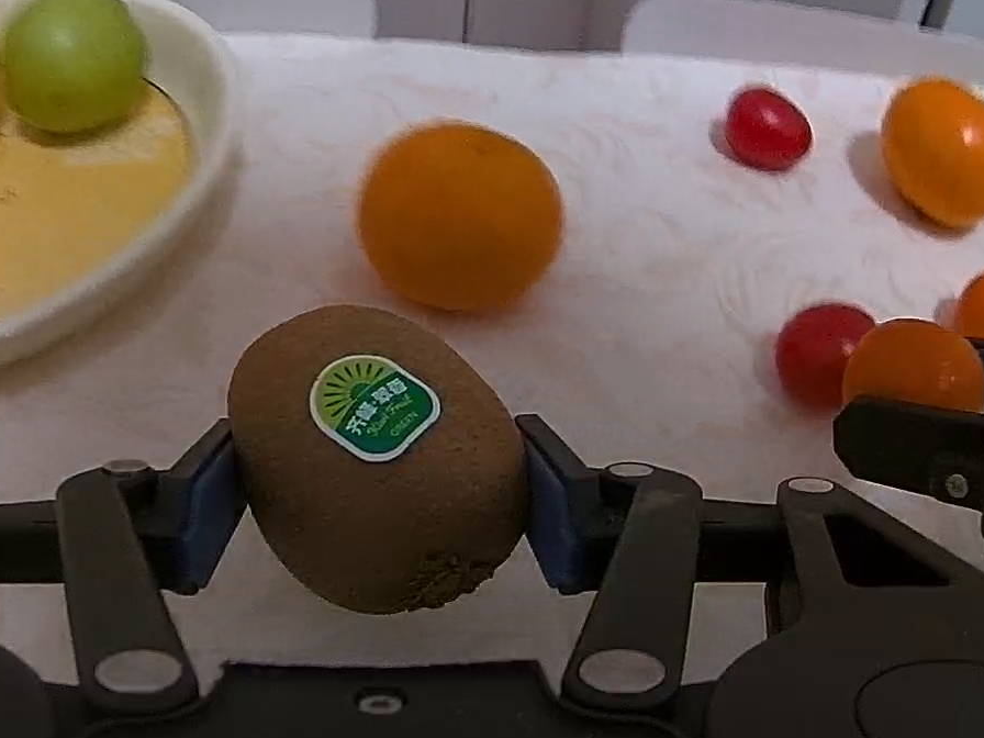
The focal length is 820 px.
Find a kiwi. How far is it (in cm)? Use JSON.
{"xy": [382, 462], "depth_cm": 12.1}
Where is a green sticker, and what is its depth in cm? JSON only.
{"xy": [370, 403], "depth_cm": 12.7}
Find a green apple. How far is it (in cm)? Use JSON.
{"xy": [71, 52], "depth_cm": 25.4}
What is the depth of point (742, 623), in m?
0.16
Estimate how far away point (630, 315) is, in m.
0.23
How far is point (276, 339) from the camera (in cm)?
14.4
